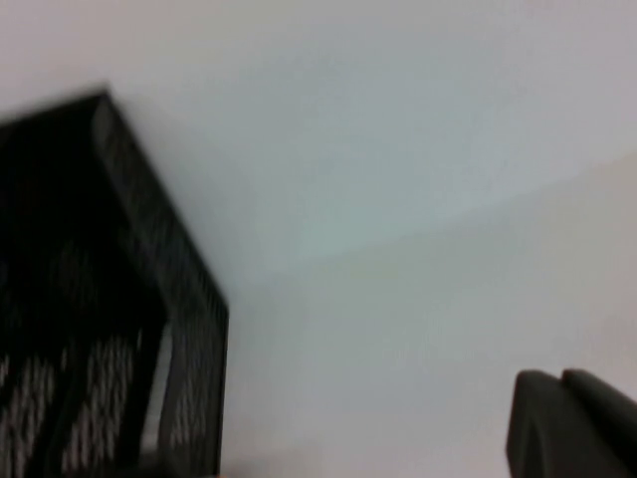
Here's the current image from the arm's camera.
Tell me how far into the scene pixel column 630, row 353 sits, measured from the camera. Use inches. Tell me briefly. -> The camera is 18.6 inches from pixel column 630, row 353.
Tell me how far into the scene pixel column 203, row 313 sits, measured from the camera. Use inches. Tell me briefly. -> The camera is 23.0 inches from pixel column 203, row 313.
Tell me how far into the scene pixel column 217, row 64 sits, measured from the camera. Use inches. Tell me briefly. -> The camera is 21.0 inches from pixel column 217, row 64.
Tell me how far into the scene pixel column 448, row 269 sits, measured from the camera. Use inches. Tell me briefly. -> The camera is 24.1 inches from pixel column 448, row 269.
